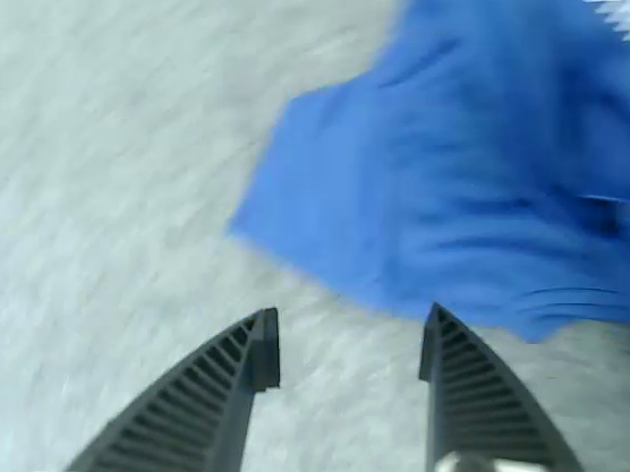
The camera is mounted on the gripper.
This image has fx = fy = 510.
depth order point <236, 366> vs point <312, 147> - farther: point <312, 147>
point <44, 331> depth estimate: 34 cm
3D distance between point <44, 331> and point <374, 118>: 26 cm
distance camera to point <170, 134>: 33 cm
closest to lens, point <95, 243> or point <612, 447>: point <612, 447>
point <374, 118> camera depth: 30 cm
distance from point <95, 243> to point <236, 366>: 27 cm
